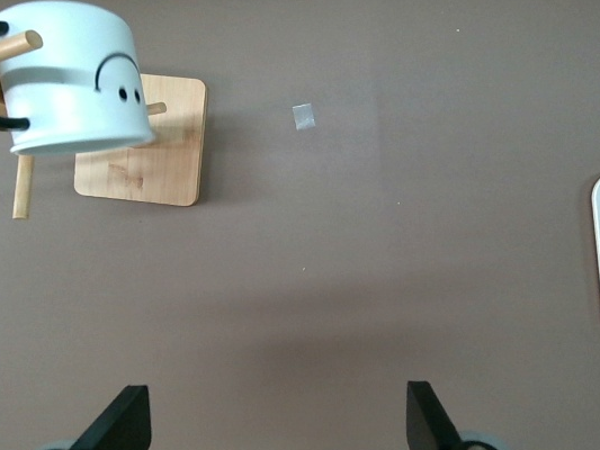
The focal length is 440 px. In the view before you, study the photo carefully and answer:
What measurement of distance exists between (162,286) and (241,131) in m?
0.225

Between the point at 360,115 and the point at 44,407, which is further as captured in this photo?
the point at 44,407

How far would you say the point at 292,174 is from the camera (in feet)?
1.813

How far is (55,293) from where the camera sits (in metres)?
0.580

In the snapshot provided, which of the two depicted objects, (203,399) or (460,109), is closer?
(460,109)

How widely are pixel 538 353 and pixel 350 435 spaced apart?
0.264 metres

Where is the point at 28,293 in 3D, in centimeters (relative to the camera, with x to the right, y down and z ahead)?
(-36.1, 9.1, 58.2)

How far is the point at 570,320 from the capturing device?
1.776ft

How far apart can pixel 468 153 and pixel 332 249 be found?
0.207 m

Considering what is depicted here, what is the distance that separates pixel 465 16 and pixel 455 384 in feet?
1.516

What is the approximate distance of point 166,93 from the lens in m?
0.547

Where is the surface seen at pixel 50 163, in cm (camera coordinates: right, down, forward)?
(-32.5, -8.0, 57.1)

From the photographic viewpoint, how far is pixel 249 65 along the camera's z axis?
21.58 inches

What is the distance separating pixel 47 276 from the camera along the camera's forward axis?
57.9 cm

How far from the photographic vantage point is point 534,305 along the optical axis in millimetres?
543

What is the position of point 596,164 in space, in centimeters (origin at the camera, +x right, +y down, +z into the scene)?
(36.7, -7.5, 52.9)

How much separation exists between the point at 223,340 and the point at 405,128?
1.171ft

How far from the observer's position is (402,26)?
534mm

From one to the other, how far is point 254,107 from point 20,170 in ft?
0.954

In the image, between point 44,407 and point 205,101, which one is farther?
point 44,407

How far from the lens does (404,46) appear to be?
0.536m
